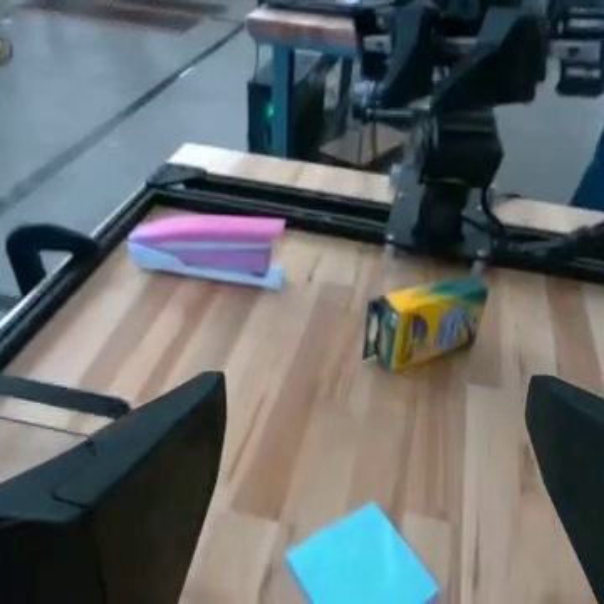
**How far in the gripper's pointing direction does the blue notepad lie beyond the fingertips? (Unit: centimeters)**
approx. 18.9 cm

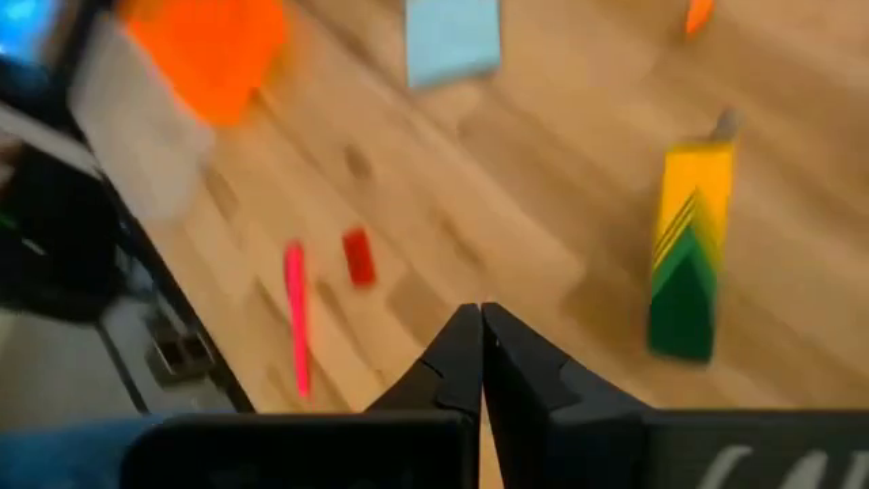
**How far in the gripper's pointing direction does the light-blue notepad lie beyond the fingertips? (Unit: centimeters)**
approx. 27.6 cm

